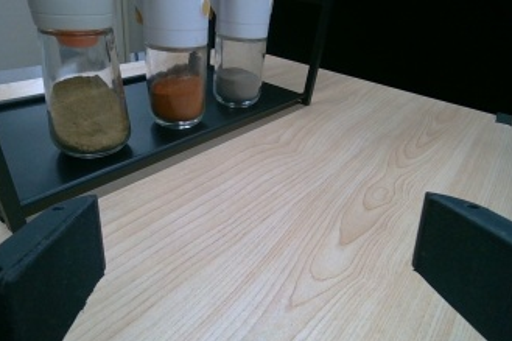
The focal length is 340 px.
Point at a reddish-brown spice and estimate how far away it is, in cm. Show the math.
Pixel: (178, 91)
Opposite edges: (151, 98), (203, 98)
Size in pixels = 203 - 151 = 52 px
True size: about 5.3 cm
Depth = focal length * true size / size in pixels = 340 * 5.3 / 52 = 34.7 cm
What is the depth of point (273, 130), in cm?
40.8
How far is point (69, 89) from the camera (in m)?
0.261
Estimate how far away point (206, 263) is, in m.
0.221
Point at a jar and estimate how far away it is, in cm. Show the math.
Pixel: (83, 86)
Opposite edges: (43, 82), (119, 70)
Size in pixels = sqrt((119 - 43)^2 + (82 - 70)^2) = 77 px
True size: about 5.9 cm
Depth = focal length * true size / size in pixels = 340 * 5.9 / 77 = 26.1 cm
